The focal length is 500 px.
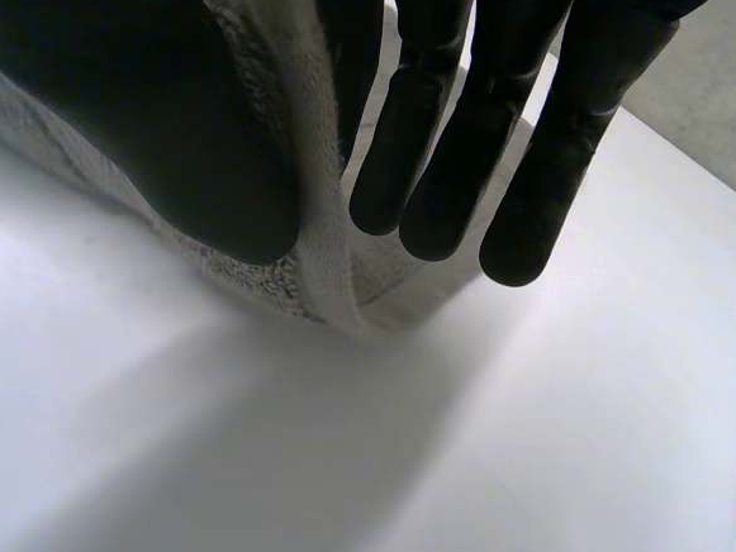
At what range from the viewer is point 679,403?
26.2cm

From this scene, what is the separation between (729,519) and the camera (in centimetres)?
22.7

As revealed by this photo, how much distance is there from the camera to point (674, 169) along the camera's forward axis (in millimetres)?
526

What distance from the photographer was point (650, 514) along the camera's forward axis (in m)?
0.213

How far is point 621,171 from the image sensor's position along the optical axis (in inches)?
18.40

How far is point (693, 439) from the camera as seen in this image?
249 millimetres

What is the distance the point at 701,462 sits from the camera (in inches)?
9.53

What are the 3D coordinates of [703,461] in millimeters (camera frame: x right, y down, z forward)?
(163, 90, 243)

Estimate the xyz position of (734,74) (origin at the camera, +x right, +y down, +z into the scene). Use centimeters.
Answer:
(38.1, -21.1, 52.0)

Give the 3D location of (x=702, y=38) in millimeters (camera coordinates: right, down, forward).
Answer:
(351, -250, 524)

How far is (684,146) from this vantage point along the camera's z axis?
571mm

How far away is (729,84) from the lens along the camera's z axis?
52.5 cm
